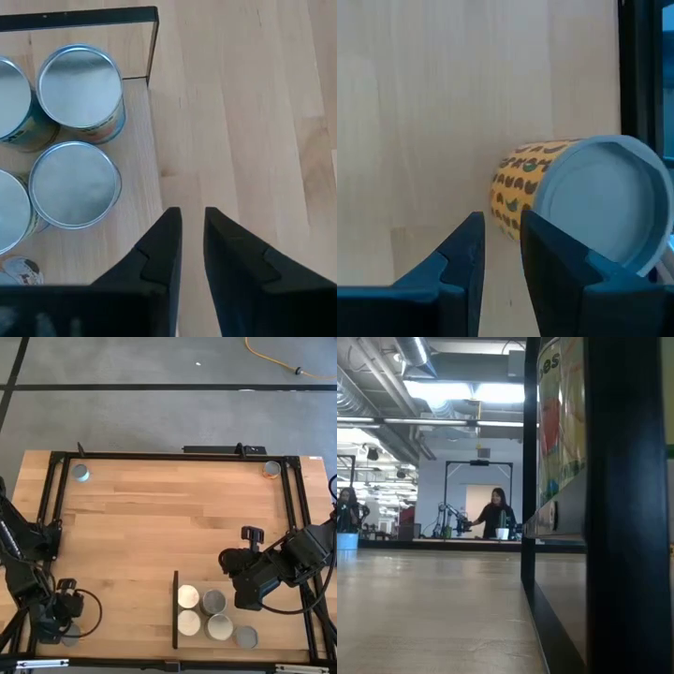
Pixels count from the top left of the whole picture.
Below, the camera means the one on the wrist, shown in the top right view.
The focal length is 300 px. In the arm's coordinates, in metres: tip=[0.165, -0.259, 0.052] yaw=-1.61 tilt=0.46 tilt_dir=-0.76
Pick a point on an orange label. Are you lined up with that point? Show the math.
Orange label: pixel (522, 179)
Where the gripper would land: (454, 205)
Gap right in the picture ≈ 0.018 m
Gap up in the picture ≈ 0.015 m
Picture right, in the arm's axes = (cos(yaw), sin(yaw)) = (cos(-1.61), sin(-1.61)) = (-0.039, -0.999)
Picture up, in the arm's axes = (-sin(yaw), cos(yaw)) = (0.999, -0.039)
Move = gap right × picture right + gap up × picture up = 0.018 × (-0.039, -0.999) + 0.015 × (0.999, -0.039) = (0.014, -0.019) m
New position = tip + move = (0.165, -0.259) + (0.014, -0.019) = (0.179, -0.278) m
Length of the move = √(0.014² + (-0.019)²) = 0.024 m
Lined up (within 0.02 m)? 0.024 ≥ 0.02, so no
